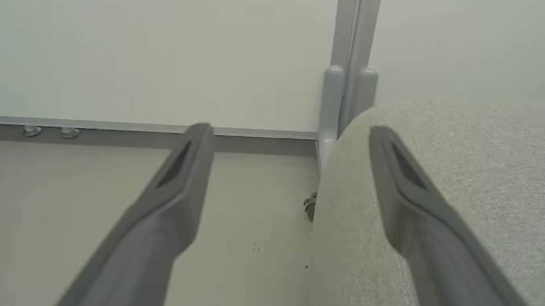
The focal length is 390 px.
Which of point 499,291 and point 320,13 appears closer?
point 499,291

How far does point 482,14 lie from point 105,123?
783 millimetres

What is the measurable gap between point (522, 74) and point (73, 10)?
0.868 m

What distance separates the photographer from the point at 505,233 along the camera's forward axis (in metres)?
0.264

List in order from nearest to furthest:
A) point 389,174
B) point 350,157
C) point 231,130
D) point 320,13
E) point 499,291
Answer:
point 499,291 → point 389,174 → point 350,157 → point 320,13 → point 231,130

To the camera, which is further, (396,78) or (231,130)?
(231,130)

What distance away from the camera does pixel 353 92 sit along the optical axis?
2.544 feet

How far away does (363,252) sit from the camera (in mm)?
308

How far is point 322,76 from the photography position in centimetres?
76.9

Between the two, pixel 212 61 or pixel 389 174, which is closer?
pixel 389 174

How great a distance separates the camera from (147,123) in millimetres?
843

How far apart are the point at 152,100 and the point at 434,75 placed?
57.4 cm

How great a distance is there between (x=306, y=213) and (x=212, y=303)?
0.235m

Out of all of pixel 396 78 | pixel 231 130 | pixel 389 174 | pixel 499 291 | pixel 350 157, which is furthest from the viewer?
pixel 231 130

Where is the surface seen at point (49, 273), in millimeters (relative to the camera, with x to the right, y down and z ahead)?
(-350, 189, 636)

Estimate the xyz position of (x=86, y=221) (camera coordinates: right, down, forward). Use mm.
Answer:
(-334, 123, 722)

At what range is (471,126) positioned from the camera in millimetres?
368

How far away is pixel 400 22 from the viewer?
2.279 ft

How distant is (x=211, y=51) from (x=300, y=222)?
0.365 metres

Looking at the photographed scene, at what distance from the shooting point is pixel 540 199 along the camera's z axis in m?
0.282

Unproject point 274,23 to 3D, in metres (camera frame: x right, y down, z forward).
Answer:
(0.004, -0.241, 0.707)

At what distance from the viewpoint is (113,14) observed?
0.704 m

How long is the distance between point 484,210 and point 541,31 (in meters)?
0.600
